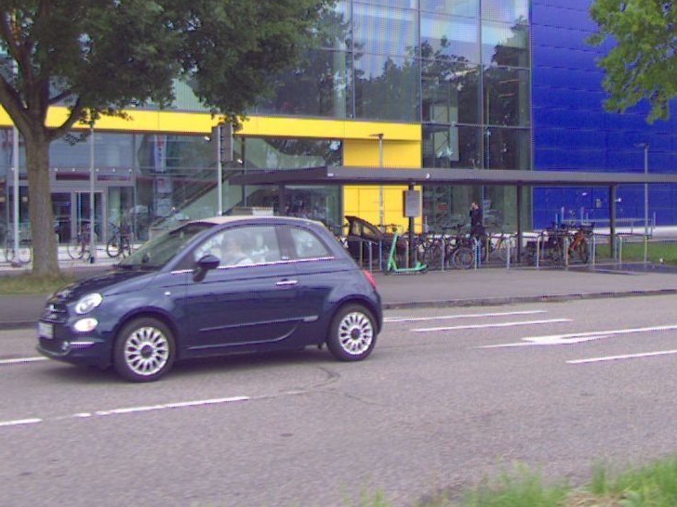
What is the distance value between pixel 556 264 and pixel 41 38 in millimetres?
14822

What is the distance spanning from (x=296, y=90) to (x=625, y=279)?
34.4 metres

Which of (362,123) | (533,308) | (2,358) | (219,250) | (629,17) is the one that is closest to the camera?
(2,358)

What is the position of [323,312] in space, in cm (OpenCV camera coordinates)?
(-17, 58, 938)

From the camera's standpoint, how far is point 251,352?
9535 millimetres

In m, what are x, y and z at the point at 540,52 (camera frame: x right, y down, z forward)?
(10.62, -10.21, 48.39)

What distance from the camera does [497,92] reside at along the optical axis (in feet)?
201

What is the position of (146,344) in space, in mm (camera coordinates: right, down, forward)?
(-1749, 788, 8288)

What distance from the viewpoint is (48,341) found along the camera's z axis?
8446mm

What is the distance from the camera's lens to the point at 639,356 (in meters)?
9.25

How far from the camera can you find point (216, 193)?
1894cm

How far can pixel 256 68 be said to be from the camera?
19.9 metres

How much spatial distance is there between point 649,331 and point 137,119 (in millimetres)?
27468

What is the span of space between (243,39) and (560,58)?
3515 cm

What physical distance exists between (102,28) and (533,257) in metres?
14.8

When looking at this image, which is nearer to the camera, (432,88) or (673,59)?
(673,59)

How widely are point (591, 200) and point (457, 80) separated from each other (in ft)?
43.9

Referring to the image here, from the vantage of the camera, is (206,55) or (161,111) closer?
(206,55)

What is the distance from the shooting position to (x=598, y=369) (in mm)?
8400

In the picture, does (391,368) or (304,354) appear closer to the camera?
(391,368)

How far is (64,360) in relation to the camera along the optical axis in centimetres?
917

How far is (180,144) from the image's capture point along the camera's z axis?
57082mm

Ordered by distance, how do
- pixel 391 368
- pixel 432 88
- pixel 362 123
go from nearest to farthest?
pixel 391 368 → pixel 362 123 → pixel 432 88
